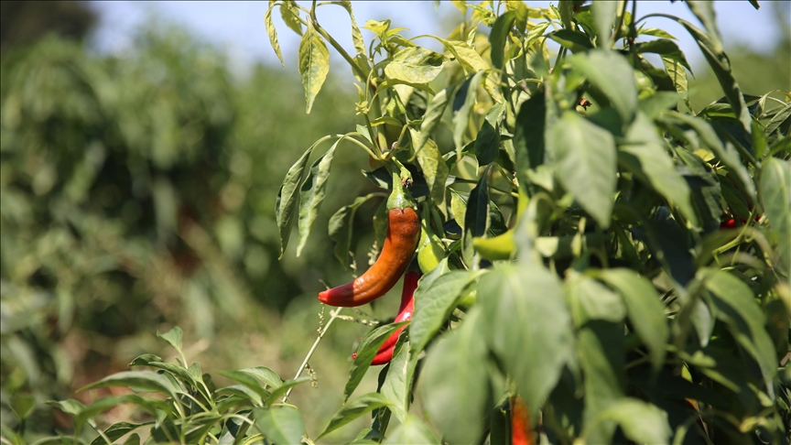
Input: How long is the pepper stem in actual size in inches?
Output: close to 1.4 inches
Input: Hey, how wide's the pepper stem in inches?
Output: Looks like 0.5 inches.
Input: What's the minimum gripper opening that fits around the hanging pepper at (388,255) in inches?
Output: It measures about 0.9 inches.
